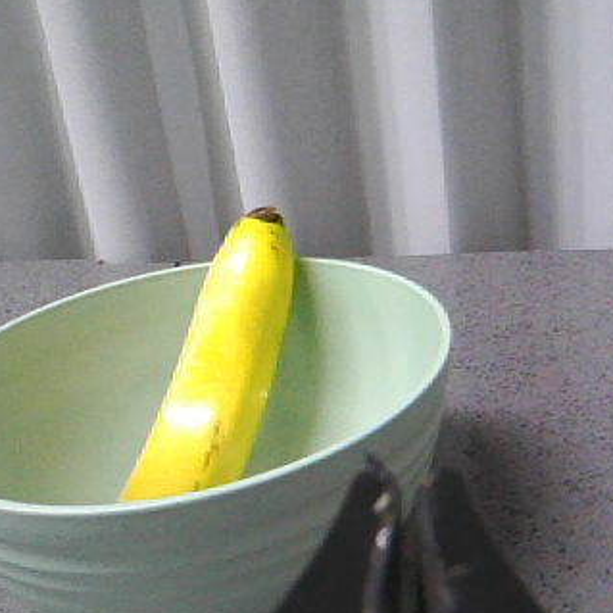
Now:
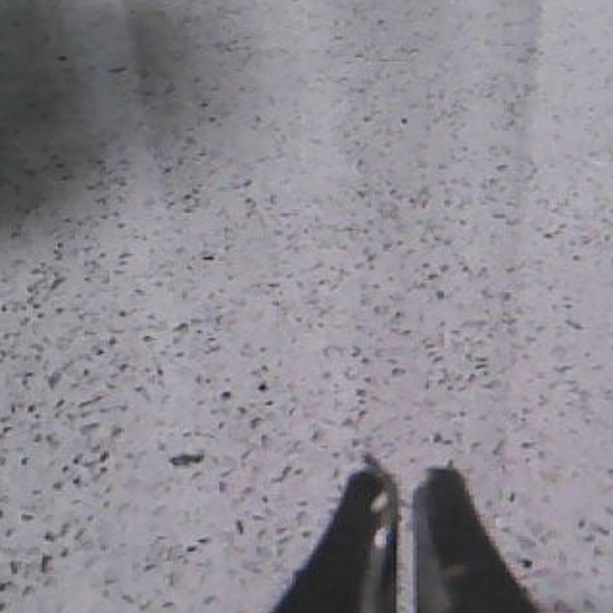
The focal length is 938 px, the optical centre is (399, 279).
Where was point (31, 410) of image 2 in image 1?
out of view
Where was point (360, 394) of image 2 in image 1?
out of view
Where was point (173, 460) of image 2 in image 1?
out of view
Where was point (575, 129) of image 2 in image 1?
out of view
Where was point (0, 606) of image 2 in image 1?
out of view
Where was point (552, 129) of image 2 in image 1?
out of view
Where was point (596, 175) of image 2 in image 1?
out of view
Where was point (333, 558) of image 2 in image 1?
on the gripper
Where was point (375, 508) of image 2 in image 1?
on the gripper
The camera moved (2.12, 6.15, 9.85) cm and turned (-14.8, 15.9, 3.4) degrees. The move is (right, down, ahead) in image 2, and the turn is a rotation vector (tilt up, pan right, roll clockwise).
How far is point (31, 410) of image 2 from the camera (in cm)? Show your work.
Same point in image 1: out of view, so can't triangulate
Depth by eye: about 19.0 cm
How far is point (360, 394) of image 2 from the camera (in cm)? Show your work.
Same point in image 1: out of view, so can't triangulate
Depth by eye: about 19.3 cm
